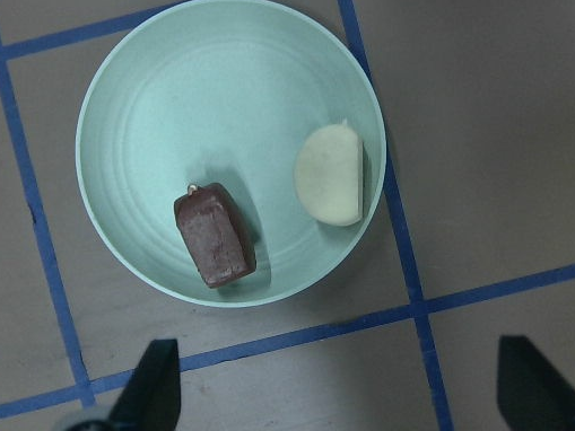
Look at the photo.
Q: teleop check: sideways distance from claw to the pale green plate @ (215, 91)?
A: 6.7 cm to the left
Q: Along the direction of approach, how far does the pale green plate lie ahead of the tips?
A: approximately 20.7 cm
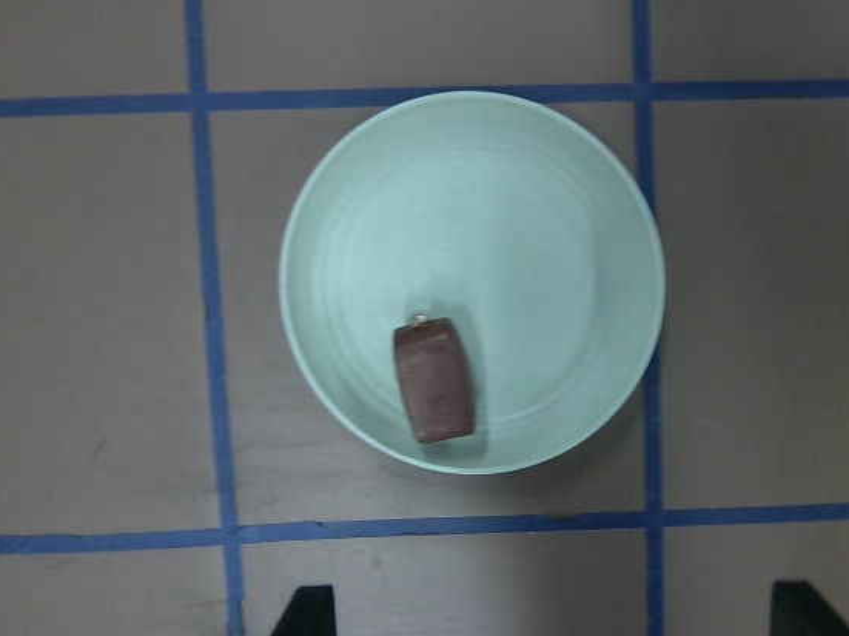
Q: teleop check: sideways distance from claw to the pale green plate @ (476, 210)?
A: 2.1 cm to the left
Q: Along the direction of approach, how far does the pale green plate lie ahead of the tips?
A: approximately 24.4 cm
